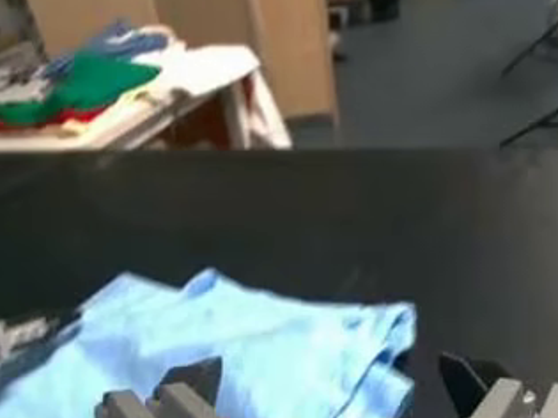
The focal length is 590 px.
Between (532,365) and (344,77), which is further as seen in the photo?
(344,77)

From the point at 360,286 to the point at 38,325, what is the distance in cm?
24.2

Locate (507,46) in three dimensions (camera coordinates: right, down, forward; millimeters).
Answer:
(1444, -1021, 3643)

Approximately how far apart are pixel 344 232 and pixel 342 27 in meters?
4.72

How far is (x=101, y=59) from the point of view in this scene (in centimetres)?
125.6

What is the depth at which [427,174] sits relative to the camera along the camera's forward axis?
0.61m

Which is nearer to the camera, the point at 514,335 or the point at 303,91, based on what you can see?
the point at 514,335

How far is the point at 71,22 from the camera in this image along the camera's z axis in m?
2.48

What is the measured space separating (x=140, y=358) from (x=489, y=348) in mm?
234

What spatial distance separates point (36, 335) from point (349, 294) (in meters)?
0.23

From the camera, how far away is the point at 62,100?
3.306 feet

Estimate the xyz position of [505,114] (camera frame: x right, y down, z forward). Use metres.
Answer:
(1.080, -0.449, 2.737)

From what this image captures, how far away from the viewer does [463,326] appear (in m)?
0.41

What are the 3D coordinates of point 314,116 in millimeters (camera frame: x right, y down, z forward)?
(186, -475, 3012)

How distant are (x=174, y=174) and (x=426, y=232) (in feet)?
1.19

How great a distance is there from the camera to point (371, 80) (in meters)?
3.58

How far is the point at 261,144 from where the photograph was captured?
57.11 inches

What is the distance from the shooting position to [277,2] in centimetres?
250.2

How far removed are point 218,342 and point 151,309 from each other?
8.5 cm

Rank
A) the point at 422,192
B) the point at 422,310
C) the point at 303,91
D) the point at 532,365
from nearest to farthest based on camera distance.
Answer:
the point at 532,365 < the point at 422,310 < the point at 422,192 < the point at 303,91

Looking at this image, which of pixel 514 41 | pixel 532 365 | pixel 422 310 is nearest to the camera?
pixel 532 365

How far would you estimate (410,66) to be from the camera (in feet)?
12.06

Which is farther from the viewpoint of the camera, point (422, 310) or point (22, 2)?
point (22, 2)
